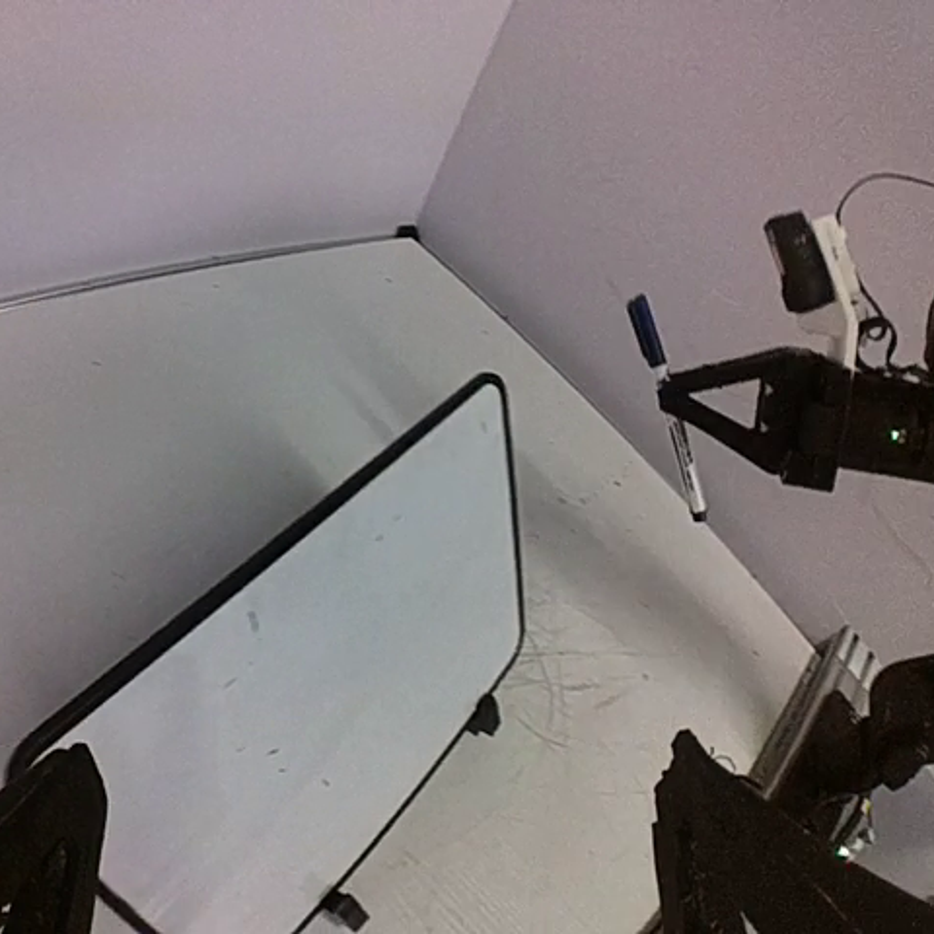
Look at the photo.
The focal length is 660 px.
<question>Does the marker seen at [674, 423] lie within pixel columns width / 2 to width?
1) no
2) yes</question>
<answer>2) yes</answer>
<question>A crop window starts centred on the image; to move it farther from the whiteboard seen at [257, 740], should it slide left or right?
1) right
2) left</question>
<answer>1) right</answer>
